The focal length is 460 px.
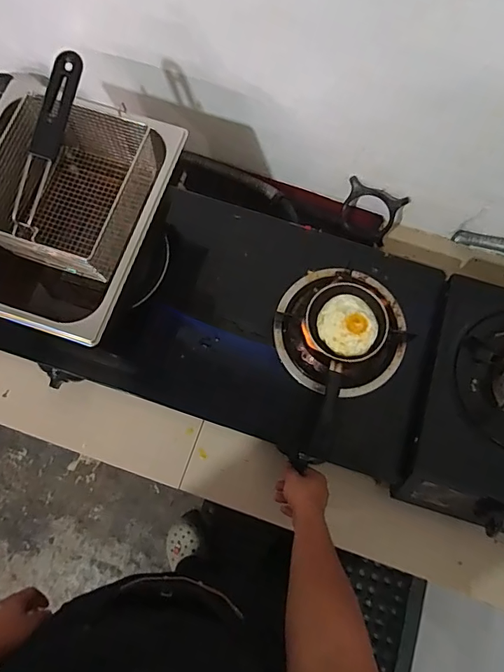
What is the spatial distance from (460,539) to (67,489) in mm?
1058

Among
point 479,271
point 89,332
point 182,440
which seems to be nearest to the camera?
point 89,332

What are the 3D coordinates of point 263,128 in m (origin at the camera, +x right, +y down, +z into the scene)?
(0.021, -0.369, 0.812)

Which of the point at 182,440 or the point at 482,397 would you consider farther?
the point at 182,440

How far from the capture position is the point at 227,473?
76.2cm

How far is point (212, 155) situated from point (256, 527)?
75.8cm

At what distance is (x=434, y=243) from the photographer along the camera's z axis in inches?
34.84

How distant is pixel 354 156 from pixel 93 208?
45.1cm

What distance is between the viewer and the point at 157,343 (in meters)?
0.747

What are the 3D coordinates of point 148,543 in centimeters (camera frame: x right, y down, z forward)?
(-29.2, 58.7, 129.3)

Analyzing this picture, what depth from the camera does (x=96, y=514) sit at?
1.304m

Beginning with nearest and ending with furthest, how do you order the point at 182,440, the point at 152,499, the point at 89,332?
the point at 89,332 → the point at 182,440 → the point at 152,499

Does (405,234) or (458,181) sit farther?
(405,234)

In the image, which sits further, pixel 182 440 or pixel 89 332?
pixel 182 440

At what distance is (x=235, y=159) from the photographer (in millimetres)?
880

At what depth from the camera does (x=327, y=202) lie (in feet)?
2.939

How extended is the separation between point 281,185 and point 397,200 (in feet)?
0.774

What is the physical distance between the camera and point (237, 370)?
2.381 ft

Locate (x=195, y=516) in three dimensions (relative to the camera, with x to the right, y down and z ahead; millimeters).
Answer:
(-161, 515, 1302)

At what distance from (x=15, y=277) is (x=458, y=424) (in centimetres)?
76.3

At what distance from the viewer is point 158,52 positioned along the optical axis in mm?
703

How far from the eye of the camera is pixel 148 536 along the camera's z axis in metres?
1.298

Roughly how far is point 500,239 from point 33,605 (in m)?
0.936
